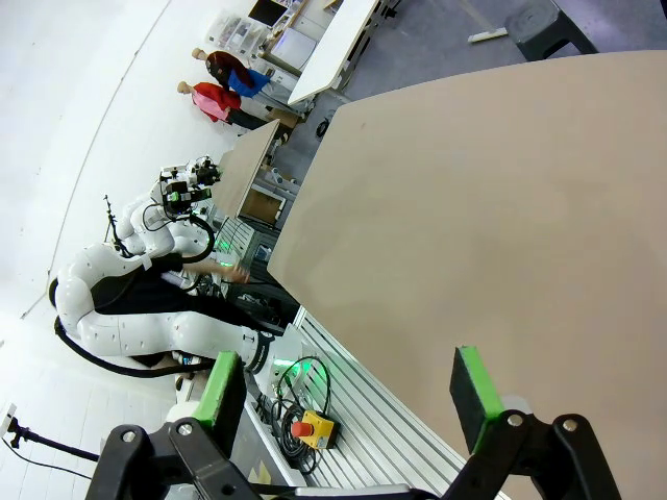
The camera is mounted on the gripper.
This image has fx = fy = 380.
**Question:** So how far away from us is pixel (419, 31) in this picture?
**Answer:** 2.86 m.

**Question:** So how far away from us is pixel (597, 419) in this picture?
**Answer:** 0.29 m.

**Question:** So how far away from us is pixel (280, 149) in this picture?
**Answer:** 5.28 m.

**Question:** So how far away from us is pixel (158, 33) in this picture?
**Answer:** 4.17 m.

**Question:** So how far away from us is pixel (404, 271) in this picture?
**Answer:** 0.64 m.

